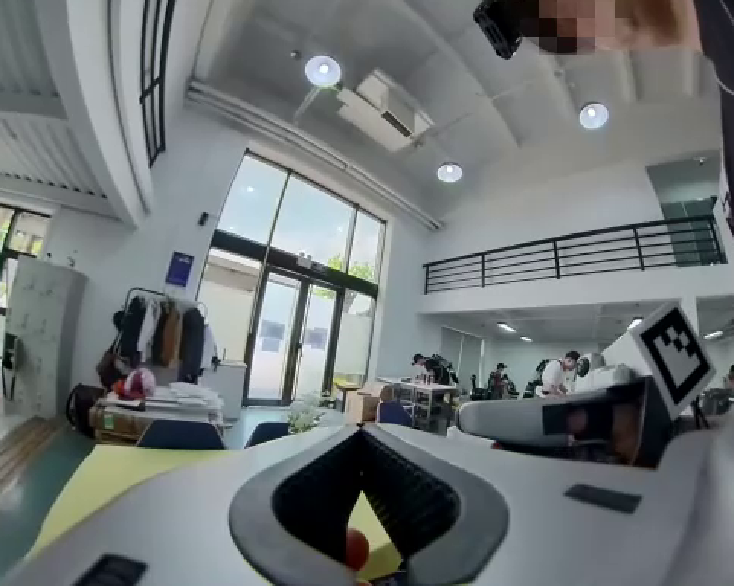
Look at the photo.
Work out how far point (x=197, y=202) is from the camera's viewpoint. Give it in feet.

9.4

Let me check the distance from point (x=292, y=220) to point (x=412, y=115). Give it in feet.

9.4

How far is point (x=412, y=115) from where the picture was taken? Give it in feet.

11.2

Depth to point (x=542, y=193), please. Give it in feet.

12.9

